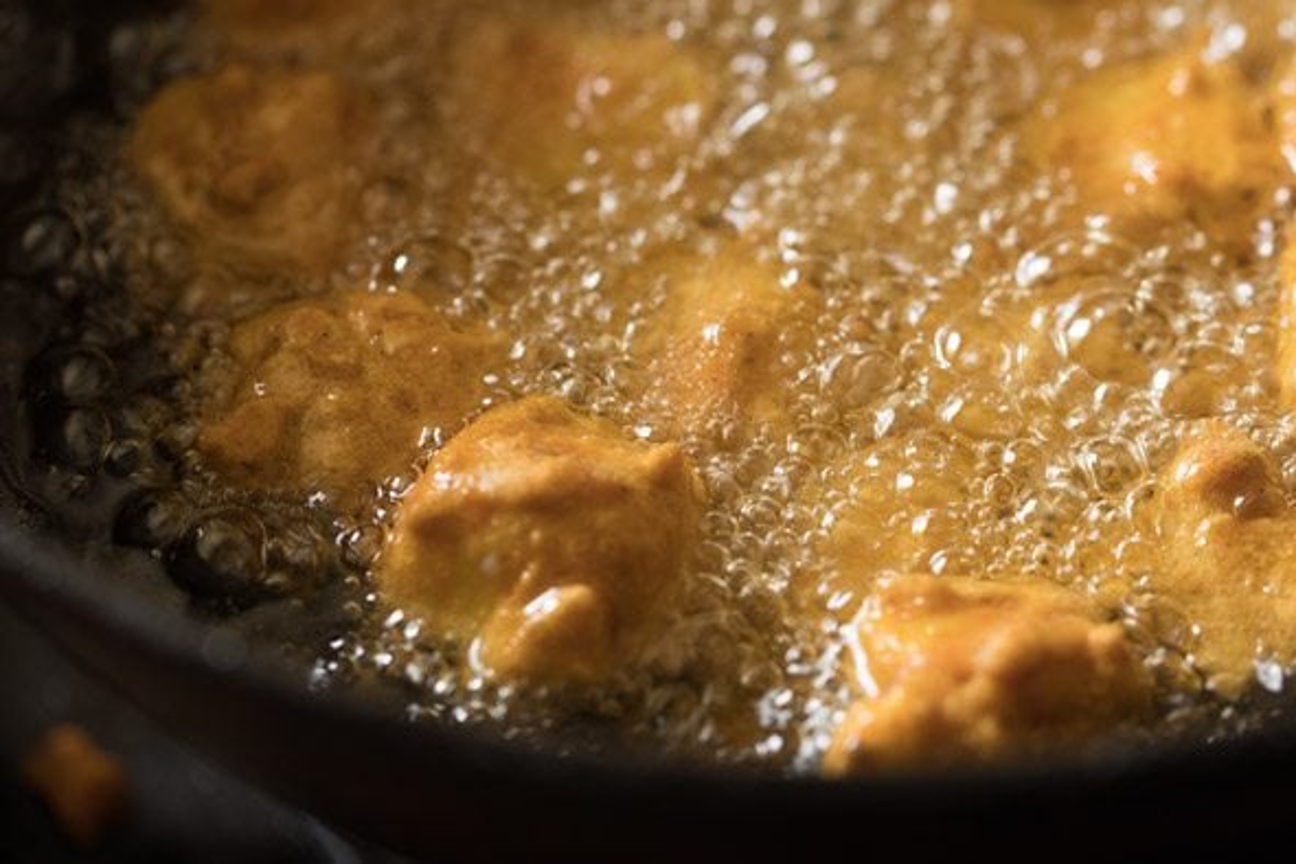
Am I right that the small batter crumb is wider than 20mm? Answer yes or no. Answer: no
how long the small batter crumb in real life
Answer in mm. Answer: 14
